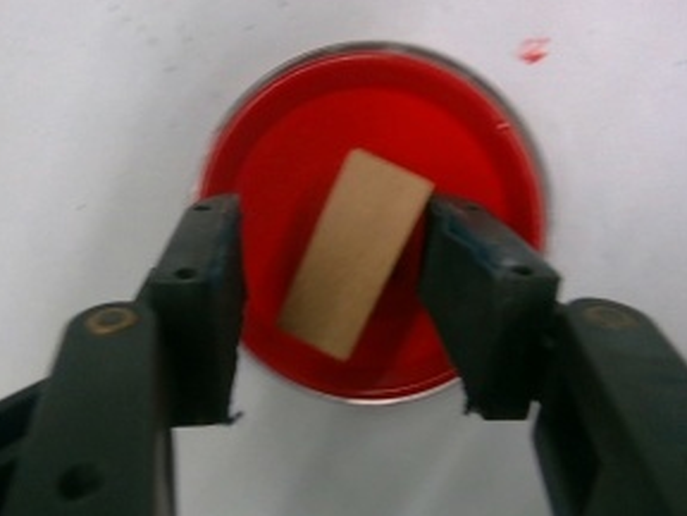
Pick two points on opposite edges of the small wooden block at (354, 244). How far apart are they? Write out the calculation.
Physical size ~ 3.8 cm
Edge pixels: (306, 342), (394, 165)
Size in the image = sqrt((394 - 306)**2 + (342 - 165)**2) = 198 px
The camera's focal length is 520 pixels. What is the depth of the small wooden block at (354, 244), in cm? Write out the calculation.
Depth = focal length * physical size / size in the image = 520 * 3.8 / 198 = 10.0 cm
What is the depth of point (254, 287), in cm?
12.2
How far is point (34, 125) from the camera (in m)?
0.14
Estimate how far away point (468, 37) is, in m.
0.11
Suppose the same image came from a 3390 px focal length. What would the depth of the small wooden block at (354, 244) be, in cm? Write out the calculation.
Depth = focal length * physical size / size in the image = 3390 * 3.8 / 198 = 65.1 cm
